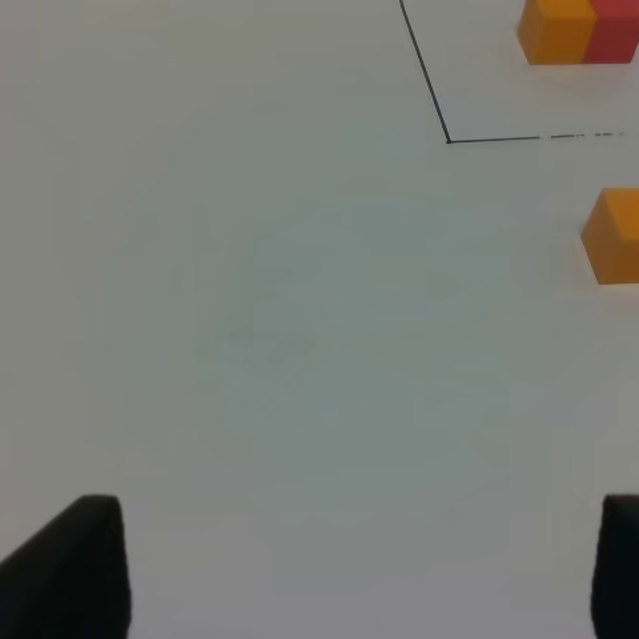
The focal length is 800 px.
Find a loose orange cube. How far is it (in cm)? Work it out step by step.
Location: (633, 236)
Endpoints: (635, 188), (635, 282)
Size in pixels = 282 - 188 = 94 px
True size: about 5.5 cm
Depth = focal length * true size / size in pixels = 800 * 5.5 / 94 = 46.8 cm
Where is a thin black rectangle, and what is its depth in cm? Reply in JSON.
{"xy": [553, 137], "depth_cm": 56.1}
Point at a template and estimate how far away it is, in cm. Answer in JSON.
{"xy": [582, 29], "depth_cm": 59.2}
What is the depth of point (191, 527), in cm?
37.1
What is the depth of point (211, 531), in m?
0.371
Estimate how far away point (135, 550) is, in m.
0.363
